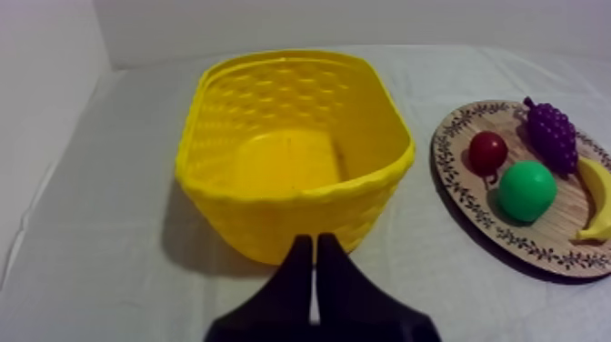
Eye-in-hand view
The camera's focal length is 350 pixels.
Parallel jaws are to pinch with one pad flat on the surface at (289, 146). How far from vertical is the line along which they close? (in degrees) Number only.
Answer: 2
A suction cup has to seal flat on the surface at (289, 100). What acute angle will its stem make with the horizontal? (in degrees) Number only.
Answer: 8
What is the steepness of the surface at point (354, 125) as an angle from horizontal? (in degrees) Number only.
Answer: 75
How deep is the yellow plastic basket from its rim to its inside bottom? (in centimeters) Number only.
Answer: 11.2
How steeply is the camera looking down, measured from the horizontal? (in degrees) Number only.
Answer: 44
